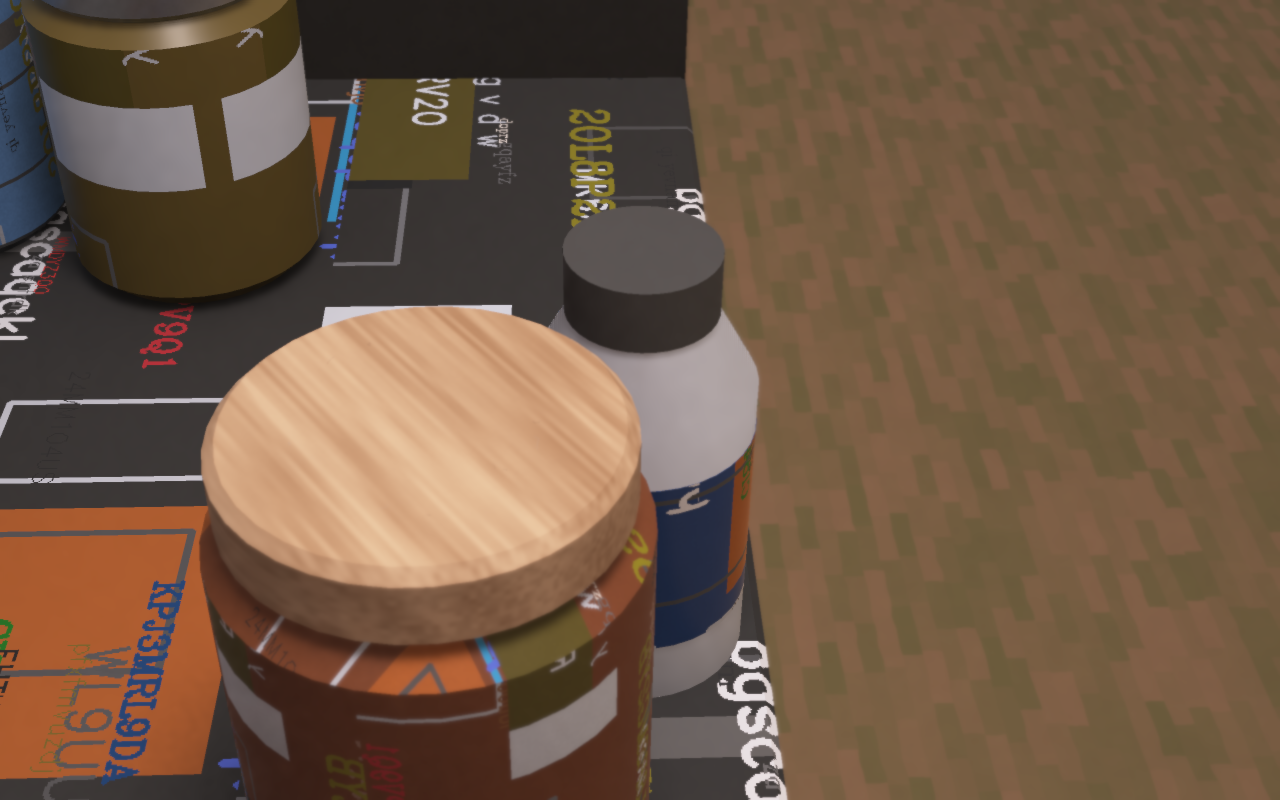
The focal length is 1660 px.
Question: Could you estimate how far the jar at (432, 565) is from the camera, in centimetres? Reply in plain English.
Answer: The jar at (432, 565) appears at a camera distance of 22.4 centimeters.

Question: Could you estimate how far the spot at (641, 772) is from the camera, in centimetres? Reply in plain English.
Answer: The spot at (641, 772) appears at a camera distance of 28.1 centimeters.

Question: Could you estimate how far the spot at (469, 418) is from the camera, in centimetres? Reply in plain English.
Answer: The spot at (469, 418) appears at a camera distance of 24.9 centimeters.

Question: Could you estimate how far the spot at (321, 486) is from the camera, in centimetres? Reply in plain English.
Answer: The spot at (321, 486) appears at a camera distance of 23.6 centimeters.

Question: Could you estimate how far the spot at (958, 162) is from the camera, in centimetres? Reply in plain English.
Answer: The spot at (958, 162) appears at a camera distance of 205.4 centimeters.

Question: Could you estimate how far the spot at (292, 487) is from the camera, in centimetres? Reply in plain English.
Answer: The spot at (292, 487) appears at a camera distance of 23.6 centimeters.

